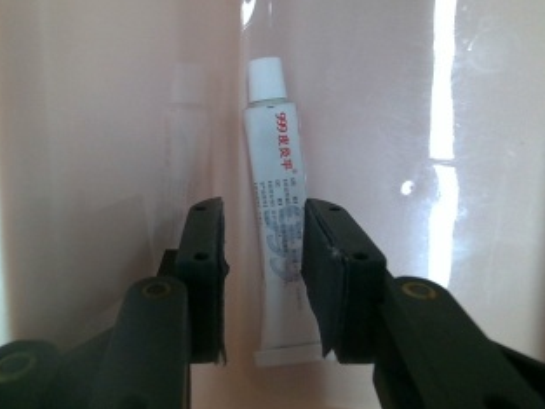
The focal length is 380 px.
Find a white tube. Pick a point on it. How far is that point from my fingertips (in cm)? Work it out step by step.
Where the fingertips would meet: at (260, 228), depth ≈ 11.2 cm
White tube: at (291, 347), depth ≈ 16.1 cm
Forward = object depth - fingertip depth = 16.1 - 11.2 = 4.9 cm
Right of the fingertips ≈ 1.7 cm
Down from the fingertips ≈ 5.3 cm
Total distance = √(forward² + right² + down²) = √(4.9² + 1.7² + 5.3²) = 7.4 cm
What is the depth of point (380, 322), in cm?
7.0
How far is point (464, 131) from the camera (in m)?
0.145
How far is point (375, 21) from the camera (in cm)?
14.9
